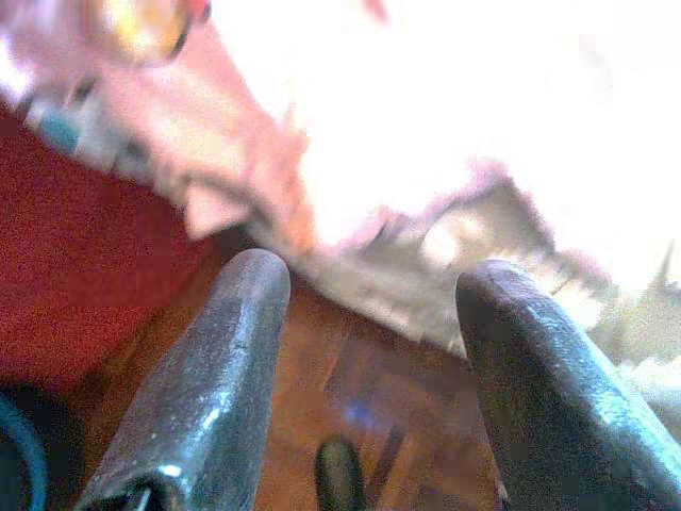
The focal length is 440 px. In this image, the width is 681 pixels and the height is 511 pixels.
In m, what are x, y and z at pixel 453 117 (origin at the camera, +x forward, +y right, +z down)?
(0.262, 0.071, -0.086)

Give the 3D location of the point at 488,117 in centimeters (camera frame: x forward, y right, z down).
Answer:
(26.2, 9.3, -8.6)

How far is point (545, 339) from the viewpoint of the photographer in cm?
6.5

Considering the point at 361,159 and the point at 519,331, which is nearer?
the point at 519,331

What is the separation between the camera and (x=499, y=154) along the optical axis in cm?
26.5

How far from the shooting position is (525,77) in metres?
0.266

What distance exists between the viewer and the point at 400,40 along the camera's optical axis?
0.260 metres

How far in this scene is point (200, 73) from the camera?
26.5 centimetres

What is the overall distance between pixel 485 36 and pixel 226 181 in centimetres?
19.8

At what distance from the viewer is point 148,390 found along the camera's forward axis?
60 millimetres

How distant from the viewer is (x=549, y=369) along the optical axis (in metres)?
0.062

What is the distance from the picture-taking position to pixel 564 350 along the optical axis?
0.063 meters

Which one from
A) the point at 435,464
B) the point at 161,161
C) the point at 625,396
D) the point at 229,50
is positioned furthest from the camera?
the point at 435,464

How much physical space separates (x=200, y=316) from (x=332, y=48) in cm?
23.3

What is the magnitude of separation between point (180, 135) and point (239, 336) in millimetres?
258

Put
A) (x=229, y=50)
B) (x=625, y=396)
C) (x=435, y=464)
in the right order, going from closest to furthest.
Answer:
1. (x=625, y=396)
2. (x=229, y=50)
3. (x=435, y=464)

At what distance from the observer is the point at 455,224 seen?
12.55 inches

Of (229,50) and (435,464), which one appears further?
(435,464)

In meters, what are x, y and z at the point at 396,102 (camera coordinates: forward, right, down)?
(0.260, 0.036, -0.095)

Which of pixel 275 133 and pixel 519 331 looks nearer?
pixel 519 331

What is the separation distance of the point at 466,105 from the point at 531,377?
0.230 metres

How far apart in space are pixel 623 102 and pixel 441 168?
121 millimetres

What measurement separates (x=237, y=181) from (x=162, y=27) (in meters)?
0.104
